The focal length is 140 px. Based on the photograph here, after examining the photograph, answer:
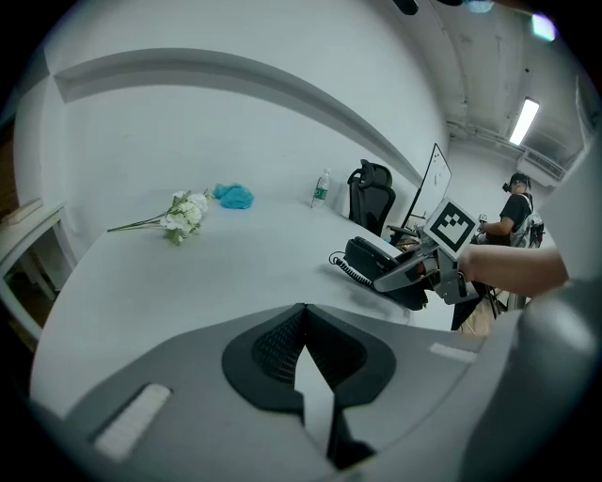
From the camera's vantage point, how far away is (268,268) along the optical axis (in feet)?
0.93

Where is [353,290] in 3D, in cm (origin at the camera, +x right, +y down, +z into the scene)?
(10.8, 11.1, 28.3)

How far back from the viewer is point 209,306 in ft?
0.57

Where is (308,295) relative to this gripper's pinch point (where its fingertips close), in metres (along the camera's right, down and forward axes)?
(0.002, 0.050, 0.138)

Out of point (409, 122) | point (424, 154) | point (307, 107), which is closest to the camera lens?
point (307, 107)

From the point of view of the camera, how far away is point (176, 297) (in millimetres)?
164

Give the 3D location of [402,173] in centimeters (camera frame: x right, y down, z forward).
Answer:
(151.7, -98.9, 179.8)

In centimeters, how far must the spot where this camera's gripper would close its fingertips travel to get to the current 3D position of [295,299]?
13.4

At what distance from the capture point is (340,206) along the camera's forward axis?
1.42 meters

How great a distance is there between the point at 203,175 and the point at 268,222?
0.60 m

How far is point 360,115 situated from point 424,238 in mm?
1223

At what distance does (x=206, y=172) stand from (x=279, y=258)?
76.1 centimetres

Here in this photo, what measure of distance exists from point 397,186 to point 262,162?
2.03 meters

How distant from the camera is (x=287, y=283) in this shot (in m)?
0.26

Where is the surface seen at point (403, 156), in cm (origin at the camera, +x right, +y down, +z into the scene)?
(126.2, -102.8, 142.1)

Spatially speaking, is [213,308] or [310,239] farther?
[310,239]

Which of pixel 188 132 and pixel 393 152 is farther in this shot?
pixel 393 152

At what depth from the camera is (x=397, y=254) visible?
1.629 ft

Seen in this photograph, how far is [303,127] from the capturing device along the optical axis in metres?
0.85

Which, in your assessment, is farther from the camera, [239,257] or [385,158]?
[385,158]

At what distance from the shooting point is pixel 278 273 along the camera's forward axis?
0.28 m

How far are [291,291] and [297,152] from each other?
986 millimetres

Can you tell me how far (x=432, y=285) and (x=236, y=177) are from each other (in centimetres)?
99.7

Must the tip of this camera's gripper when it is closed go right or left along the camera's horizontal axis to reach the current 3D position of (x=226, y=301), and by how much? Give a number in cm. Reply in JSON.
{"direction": "left", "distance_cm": 12.5}

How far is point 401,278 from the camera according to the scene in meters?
0.19

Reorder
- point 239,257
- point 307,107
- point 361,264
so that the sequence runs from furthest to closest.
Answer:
point 307,107 > point 239,257 > point 361,264

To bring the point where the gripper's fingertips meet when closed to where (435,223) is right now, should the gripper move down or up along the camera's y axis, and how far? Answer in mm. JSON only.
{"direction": "up", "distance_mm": 74}
